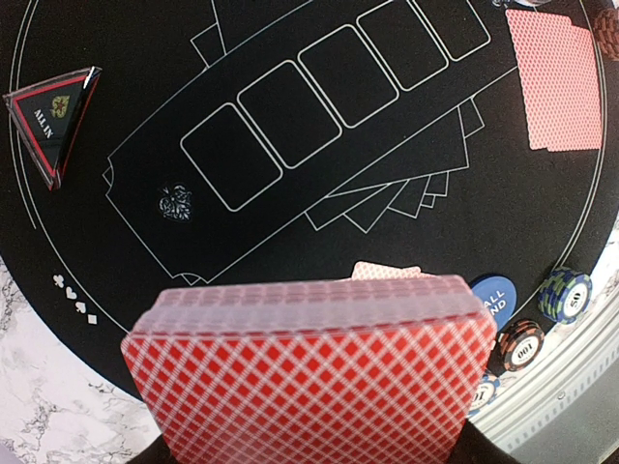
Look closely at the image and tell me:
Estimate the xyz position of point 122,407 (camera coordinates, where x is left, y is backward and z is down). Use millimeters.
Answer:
(146, -195, 128)

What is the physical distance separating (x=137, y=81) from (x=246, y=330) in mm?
149

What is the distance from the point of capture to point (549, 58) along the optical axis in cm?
14.9

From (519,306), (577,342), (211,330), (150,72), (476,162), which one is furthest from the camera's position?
(577,342)

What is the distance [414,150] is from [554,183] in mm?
108

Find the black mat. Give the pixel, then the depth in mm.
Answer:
(291,58), 140 mm

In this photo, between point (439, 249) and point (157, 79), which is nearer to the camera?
point (157, 79)

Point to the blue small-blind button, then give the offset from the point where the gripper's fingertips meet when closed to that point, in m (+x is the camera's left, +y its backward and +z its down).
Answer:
[493, 293], offset (-0.114, -0.095, -0.018)

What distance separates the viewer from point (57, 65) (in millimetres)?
122

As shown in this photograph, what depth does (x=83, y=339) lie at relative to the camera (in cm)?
17.3

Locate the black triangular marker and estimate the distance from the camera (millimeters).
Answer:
[53,116], 127 millimeters

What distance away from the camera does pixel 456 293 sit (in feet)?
0.180

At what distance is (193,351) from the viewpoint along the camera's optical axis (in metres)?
0.046

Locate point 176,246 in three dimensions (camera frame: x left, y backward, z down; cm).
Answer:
(7.3, -16.1, 0.4)

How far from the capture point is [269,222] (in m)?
0.163

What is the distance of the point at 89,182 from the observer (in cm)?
14.5

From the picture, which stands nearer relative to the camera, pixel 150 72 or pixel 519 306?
pixel 150 72

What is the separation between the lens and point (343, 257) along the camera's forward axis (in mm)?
173

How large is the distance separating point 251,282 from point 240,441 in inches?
4.77
